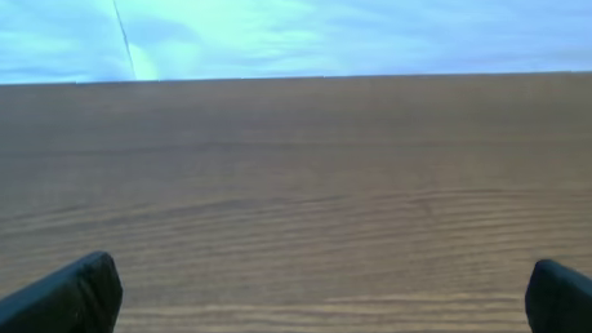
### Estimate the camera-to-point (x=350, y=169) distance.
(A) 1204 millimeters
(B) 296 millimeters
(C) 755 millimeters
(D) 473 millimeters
D

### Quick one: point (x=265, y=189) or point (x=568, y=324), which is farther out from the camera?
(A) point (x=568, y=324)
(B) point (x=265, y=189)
B

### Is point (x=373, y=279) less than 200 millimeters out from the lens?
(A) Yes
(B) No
B

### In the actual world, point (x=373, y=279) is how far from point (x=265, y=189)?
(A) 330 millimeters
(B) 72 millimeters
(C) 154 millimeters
C

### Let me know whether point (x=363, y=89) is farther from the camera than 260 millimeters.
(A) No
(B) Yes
B

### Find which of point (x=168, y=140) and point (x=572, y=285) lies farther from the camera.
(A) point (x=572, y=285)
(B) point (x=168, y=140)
B

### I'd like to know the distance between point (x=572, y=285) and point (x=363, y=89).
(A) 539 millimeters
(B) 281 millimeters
A

